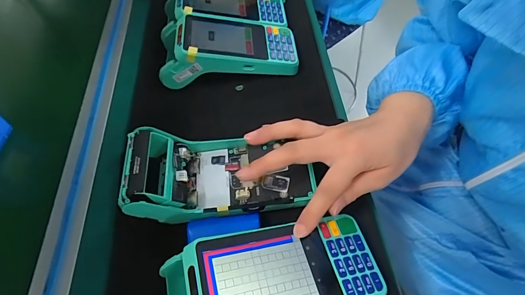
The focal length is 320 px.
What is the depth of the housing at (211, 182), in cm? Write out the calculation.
Endpoints: (122, 171), (312, 193)
Real span: about 17.8 cm
Span in the image = sqrt((312 - 122)^2 + (193 - 171)^2) = 191 px
Depth = focal length * real span / span in the image = 320 * 17.8 / 191 = 29.8 cm
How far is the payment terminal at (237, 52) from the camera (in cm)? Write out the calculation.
Endpoints: (159, 71), (297, 55)
Real span: about 18.1 cm
Span in the image = sqrt((297 - 159)^2 + (71 - 55)^2) = 139 px
Depth = focal length * real span / span in the image = 320 * 18.1 / 139 = 41.7 cm
